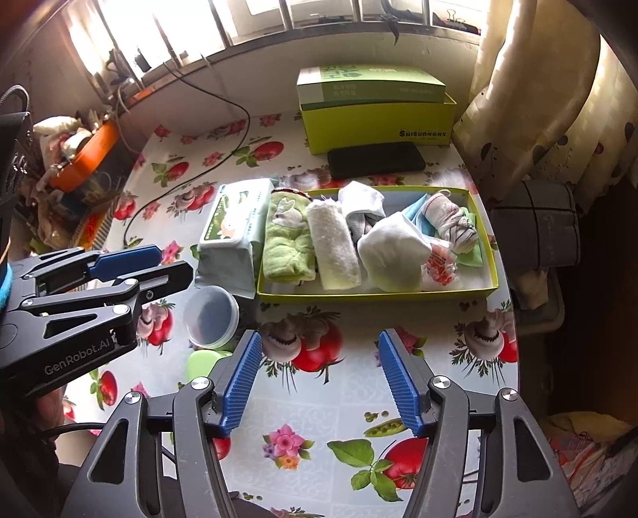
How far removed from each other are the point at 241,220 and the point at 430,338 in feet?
0.869

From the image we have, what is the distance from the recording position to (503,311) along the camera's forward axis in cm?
23.9

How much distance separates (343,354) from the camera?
0.262 m

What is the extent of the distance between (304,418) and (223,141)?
1.965 ft

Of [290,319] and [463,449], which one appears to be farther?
[290,319]

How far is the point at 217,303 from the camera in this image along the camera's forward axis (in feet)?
0.822

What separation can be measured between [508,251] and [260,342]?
613 mm

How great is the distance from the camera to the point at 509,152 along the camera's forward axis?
327 millimetres

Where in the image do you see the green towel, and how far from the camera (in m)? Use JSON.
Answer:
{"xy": [287, 243], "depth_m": 0.277}

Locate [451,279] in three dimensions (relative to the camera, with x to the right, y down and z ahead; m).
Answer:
(0.150, 0.009, 0.248)

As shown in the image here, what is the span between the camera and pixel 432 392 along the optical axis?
7.5 cm

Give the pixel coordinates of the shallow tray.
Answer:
(375, 294)

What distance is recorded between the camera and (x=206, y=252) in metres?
0.286

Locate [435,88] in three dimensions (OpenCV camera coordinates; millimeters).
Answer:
(190, -297, 283)

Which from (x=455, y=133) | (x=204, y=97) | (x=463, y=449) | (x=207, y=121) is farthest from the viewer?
(x=207, y=121)

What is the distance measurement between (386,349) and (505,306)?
239 millimetres

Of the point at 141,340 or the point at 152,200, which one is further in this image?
the point at 152,200

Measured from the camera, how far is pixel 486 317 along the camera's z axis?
0.803ft

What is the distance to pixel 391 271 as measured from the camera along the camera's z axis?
251 millimetres
